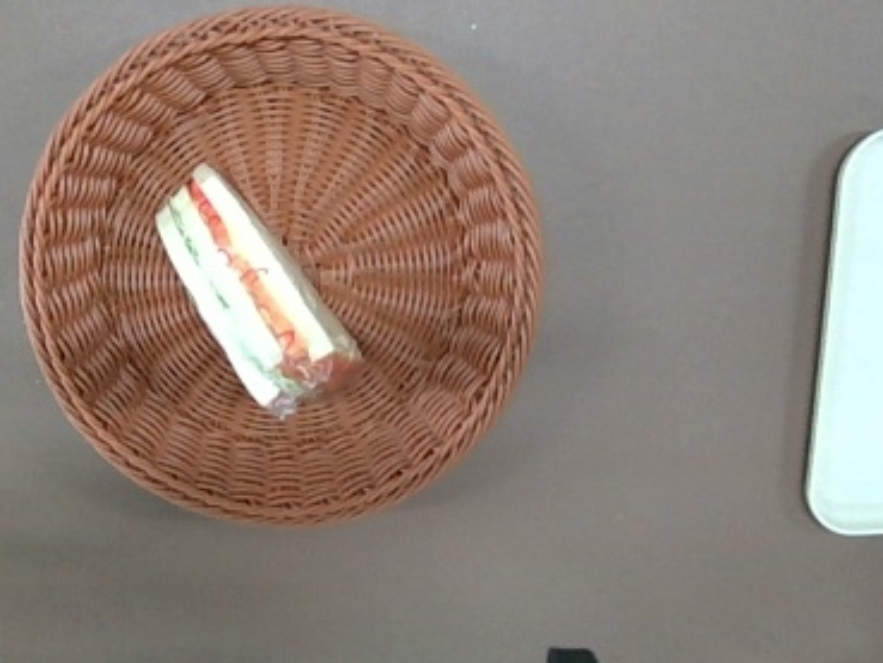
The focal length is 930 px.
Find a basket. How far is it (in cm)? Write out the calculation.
Pixel: (104, 412)
Edges: (20, 266), (542, 266)
Size in the image = 542 - 20 = 522 px
True size ~ 29.1 cm
Distance from the camera = focal length * true size / size in the image = 930 * 29.1 / 522 = 51.8 cm
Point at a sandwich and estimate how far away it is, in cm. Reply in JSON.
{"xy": [254, 286], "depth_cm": 48.2}
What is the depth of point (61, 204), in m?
0.52
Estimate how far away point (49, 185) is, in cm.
50.3
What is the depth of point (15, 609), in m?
0.62
